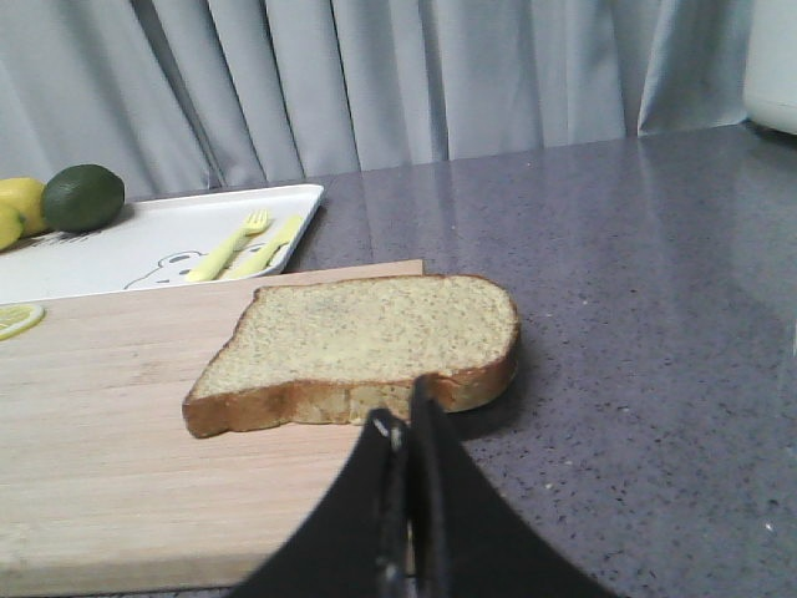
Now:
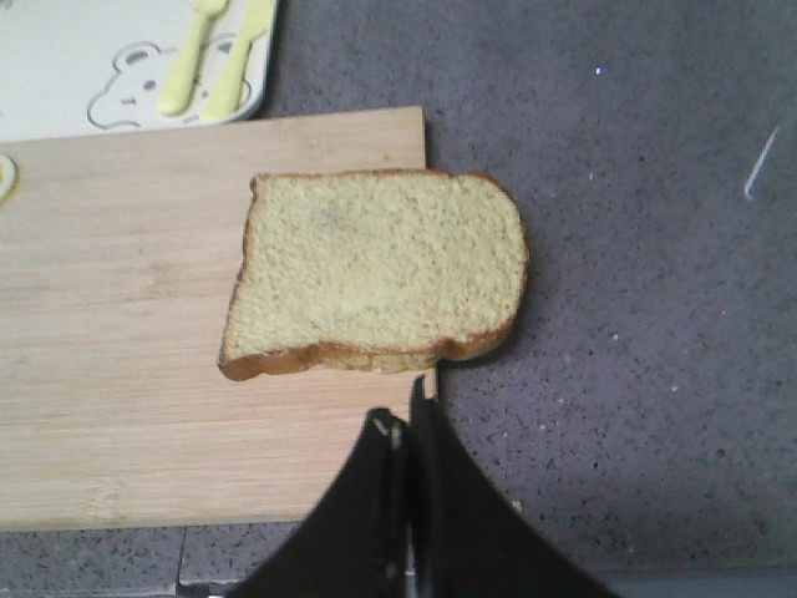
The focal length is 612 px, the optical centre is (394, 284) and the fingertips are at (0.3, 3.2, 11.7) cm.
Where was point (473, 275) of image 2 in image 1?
[461, 332]
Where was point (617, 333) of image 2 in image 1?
[627, 407]
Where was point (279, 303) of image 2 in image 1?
[260, 359]
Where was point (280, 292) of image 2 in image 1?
[263, 352]
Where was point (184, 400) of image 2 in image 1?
[137, 456]
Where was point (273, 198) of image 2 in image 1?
[273, 299]
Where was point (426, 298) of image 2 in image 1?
[411, 347]
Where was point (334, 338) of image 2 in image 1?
[310, 377]
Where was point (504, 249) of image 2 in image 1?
[494, 316]
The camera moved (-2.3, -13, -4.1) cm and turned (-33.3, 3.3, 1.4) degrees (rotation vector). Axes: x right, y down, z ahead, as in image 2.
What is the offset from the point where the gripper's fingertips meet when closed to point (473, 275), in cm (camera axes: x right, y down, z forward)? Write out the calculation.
Same point in image 1: (461, 332)
Lens distortion: small
Without the rotation = (461, 332) rotated by (33.3, -3.3, -1.4) degrees = (428, -54)
Parallax in y = -54 - 275 = -329 px
Pixels from centre = -54 - 284 = -338 px
Depth = (focal length * move down - pixels from centre * move ahead) / parallax = (612 * (-13) - (-338) * (-4.1)) / (-329) = (-7956 - 1385.8) / (-329) = -9341.8 / (-329) = 28.4 cm
Right of the camera = (x - centre x) * depth / focal length = (473 - 394) * 28.4 / 612 = 3.7 cm
Down from the camera = (y - centre y) * depth / focal length = (275 - 284) * 28.4 / 612 = -0.4 cm
From the fingertips = (right, down, depth) - fingertips = (3.7, -0.4, 28.4) - (0.3, 3.2, 11.7) = (3.4, -3.6, 16.7) cm
Between the fingers? no
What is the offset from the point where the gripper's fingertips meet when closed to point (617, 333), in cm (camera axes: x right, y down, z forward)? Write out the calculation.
Same point in image 1: (627, 407)
Lens distortion: small
Without the rotation = (627, 407) rotated by (33.3, -3.3, -1.4) degrees = (597, 33)
Parallax in y = 33 - 333 = -300 px
Pixels from centre = 33 - 284 = -251 px
Depth = (focal length * move down - pixels from centre * move ahead) / parallax = (612 * (-13) - (-251) * (-4.1)) / (-300) = (-7956 - 1029.1) / (-300) = -8985.1 / (-300) = 30.0 cm
Right of the camera = (x - centre x) * depth / focal length = (617 - 394) * 30.0 / 612 = 10.9 cm
Down from the camera = (y - centre y) * depth / focal length = (333 - 284) * 30.0 / 612 = 2.4 cm
From the fingertips = (right, down, depth) - fingertips = (10.9, 2.4, 30.0) - (0.3, 3.2, 11.7) = (10.6, -0.8, 18.3) cm
Between the fingers? no
